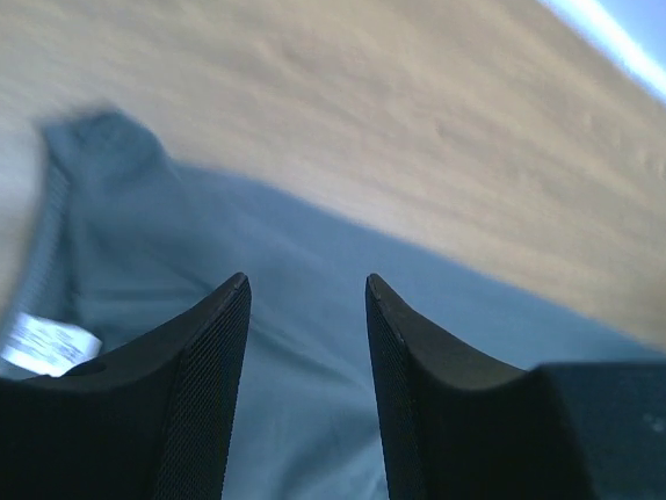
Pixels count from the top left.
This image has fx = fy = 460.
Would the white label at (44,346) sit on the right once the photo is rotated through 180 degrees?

Yes.

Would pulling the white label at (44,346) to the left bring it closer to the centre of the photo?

No.

